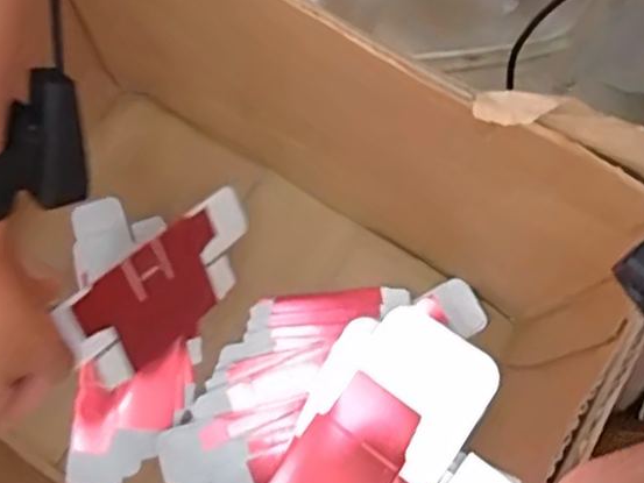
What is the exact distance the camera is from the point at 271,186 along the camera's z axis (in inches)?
26.65

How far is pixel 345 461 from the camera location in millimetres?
265

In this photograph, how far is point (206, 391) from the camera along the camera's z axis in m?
0.627

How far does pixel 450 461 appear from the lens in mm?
261

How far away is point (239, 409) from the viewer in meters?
0.617

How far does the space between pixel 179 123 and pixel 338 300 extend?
20.9cm

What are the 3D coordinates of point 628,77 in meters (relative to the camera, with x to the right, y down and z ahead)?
(0.216, -0.117, 0.550)

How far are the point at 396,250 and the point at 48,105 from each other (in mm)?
350

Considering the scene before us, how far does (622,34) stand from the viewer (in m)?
0.536

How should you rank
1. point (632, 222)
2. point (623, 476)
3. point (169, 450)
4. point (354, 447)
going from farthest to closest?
point (169, 450) > point (632, 222) > point (354, 447) > point (623, 476)

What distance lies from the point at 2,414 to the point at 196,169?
27.7cm

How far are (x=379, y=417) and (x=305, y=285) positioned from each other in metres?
0.386

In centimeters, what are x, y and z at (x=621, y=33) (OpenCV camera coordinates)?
(20.8, -14.6, 53.7)

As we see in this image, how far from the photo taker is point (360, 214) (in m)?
0.663

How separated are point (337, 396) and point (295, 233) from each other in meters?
0.401

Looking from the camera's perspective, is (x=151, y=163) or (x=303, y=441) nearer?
(x=303, y=441)

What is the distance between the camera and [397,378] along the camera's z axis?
271 mm

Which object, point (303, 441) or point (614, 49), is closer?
point (303, 441)

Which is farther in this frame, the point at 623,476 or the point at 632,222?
the point at 632,222

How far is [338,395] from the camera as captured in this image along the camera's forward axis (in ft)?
0.896

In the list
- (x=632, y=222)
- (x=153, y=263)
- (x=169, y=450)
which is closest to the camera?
(x=632, y=222)

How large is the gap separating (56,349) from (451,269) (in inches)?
12.55

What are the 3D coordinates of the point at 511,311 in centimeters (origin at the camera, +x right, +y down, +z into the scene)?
(14.3, 5.2, 60.2)
